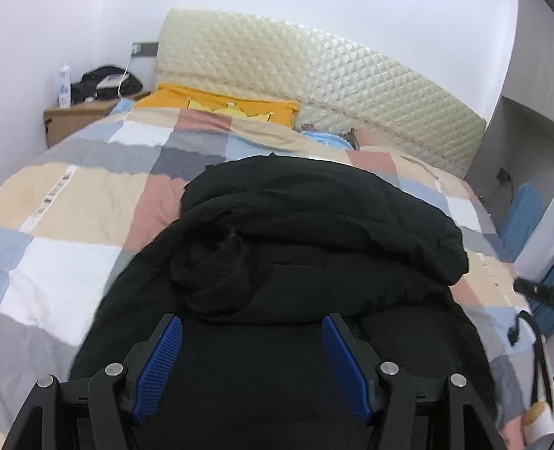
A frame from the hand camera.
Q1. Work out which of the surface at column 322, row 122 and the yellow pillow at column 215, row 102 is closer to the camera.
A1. the yellow pillow at column 215, row 102

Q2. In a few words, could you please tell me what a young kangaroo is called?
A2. A joey

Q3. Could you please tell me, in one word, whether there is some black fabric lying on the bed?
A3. Yes

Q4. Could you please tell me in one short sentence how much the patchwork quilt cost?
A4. I'm sorry, but I can't tell the quilt's price from the photo.

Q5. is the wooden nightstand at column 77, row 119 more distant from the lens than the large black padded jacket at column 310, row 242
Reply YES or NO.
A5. YES

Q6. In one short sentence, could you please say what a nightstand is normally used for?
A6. It is normally used for keeping things within reach beside a bed.

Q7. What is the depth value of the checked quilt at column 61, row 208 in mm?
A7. approximately 351 mm

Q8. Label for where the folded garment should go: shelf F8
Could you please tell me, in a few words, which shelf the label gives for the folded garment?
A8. Shelf F8

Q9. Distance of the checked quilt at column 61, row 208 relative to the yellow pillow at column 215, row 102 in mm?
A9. approximately 716 mm

